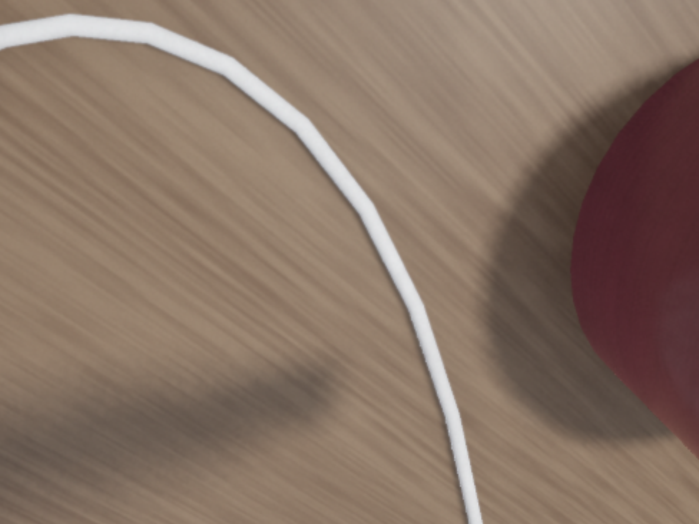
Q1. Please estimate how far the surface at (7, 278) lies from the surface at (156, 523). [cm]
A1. 6.9 cm

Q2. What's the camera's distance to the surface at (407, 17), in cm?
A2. 12.2 cm

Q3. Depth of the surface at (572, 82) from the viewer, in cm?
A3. 13.2 cm

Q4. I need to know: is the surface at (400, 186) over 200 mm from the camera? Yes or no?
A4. no

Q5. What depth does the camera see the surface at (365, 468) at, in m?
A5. 0.162 m

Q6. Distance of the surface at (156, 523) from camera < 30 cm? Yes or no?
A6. yes

